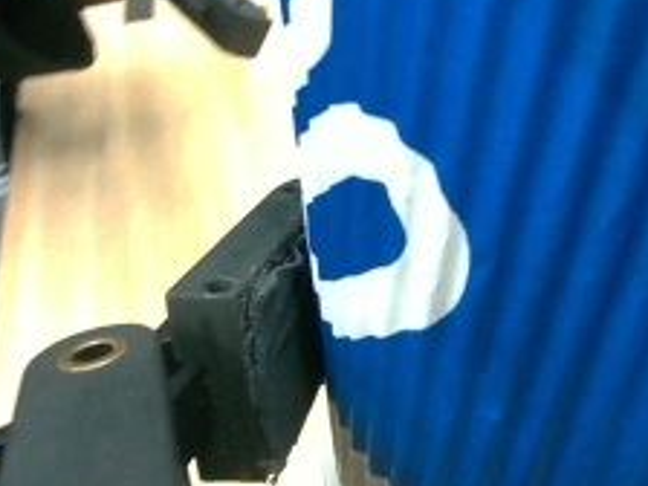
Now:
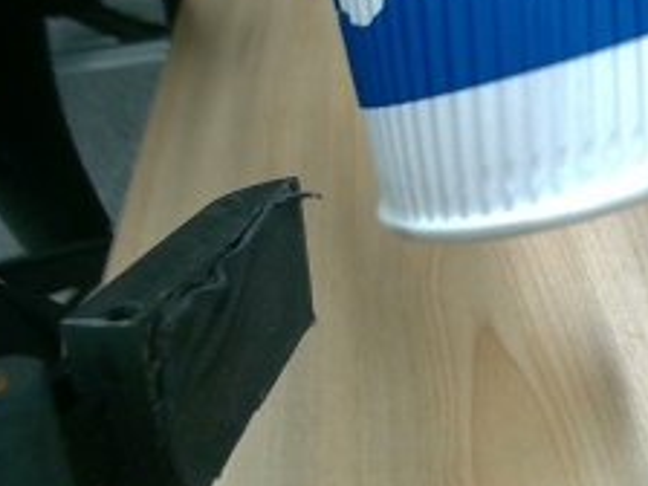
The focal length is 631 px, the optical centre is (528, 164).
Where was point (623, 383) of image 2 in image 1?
hidden
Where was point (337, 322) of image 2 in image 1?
hidden
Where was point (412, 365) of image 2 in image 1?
hidden
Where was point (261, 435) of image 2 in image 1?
hidden
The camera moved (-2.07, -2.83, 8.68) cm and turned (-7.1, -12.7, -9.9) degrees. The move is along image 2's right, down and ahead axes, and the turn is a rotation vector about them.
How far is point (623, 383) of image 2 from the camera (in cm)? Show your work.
Same point in image 1: hidden, so can't triangulate
Depth by eye ≈ 18.9 cm
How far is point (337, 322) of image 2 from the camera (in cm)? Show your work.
Same point in image 1: hidden, so can't triangulate
Depth by eye ≈ 20.4 cm
